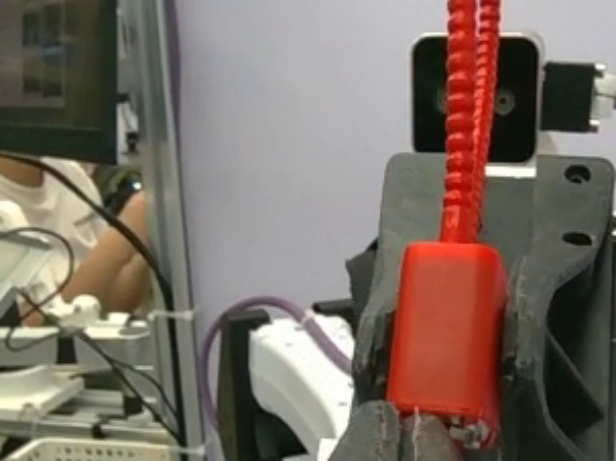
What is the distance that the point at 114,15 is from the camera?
629 mm

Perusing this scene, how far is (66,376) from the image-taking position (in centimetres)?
146.5

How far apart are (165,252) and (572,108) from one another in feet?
1.809

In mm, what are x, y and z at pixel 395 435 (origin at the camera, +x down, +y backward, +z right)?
(30, -125, 13)

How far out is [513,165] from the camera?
284 mm

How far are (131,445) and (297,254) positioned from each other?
51.1 cm

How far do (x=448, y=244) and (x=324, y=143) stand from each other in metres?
0.603

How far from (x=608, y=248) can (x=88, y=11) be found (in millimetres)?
508

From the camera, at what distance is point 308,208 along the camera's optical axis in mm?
765

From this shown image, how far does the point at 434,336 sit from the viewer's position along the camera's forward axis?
145mm

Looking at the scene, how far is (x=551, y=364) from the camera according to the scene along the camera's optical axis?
0.197 m

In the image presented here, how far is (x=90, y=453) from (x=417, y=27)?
28.97 inches

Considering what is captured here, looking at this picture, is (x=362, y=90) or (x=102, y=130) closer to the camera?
(x=102, y=130)

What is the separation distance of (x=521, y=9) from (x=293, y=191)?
9.39 inches

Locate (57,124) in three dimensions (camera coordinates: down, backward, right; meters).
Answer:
(-0.077, -0.706, -0.186)

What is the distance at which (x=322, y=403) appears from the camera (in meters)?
0.461

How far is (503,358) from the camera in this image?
15.2 centimetres

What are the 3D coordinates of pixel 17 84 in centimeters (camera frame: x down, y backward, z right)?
(-11.6, -76.6, -23.3)

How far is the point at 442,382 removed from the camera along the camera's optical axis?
0.142 metres
